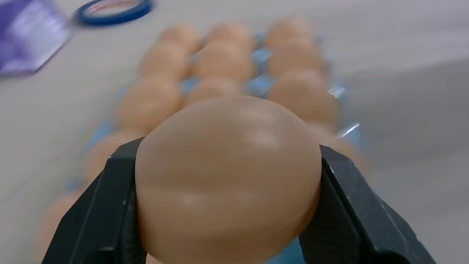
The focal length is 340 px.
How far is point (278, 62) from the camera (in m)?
0.221
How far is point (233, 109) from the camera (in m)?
0.079
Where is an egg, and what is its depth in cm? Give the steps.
Location: (228, 172)
Opposite edges: (137, 194), (320, 177)
Size in pixels = √((320 − 137)² + (194 − 177)²) = 184 px
Physical size ≈ 4.0 cm
Distance = focal length × physical size ÷ size in pixels = 340 × 4.0 ÷ 184 = 7.4 cm
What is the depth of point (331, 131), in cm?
16.9
